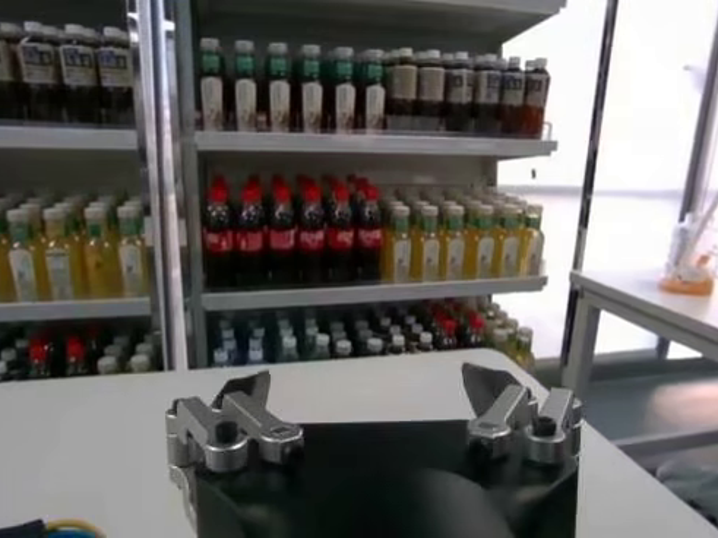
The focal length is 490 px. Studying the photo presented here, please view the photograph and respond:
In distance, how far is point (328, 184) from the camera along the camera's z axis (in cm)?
127.7

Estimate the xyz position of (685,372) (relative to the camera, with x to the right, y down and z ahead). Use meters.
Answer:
(1.613, 0.510, 2.377)

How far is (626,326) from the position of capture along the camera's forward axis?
7.530 feet

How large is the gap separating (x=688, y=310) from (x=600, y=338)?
154.0cm

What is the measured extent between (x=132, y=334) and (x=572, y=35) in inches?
68.94

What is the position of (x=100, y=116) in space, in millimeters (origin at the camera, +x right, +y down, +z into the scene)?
(-553, -326, 1030)

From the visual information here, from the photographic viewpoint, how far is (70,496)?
38.3 centimetres

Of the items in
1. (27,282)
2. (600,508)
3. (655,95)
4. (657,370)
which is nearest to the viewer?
(600,508)

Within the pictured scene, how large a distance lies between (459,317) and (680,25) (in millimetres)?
1600

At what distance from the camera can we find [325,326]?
4.388 feet

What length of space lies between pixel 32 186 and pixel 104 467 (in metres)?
1.140

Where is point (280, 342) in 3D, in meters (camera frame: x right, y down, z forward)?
(-0.195, 0.182, 1.192)

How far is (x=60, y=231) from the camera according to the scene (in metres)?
1.026

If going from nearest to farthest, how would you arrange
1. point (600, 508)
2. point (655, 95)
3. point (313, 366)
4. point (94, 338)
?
1. point (600, 508)
2. point (313, 366)
3. point (94, 338)
4. point (655, 95)

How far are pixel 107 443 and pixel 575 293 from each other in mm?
1082

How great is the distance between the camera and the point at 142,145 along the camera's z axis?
3.099 ft

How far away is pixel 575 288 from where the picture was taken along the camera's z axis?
1.190 m

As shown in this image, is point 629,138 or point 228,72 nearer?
point 228,72

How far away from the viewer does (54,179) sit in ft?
4.225

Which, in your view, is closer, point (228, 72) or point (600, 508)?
point (600, 508)

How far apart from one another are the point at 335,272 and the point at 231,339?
1.044ft

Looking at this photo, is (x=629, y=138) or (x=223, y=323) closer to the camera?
(x=223, y=323)

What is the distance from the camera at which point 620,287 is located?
1008mm
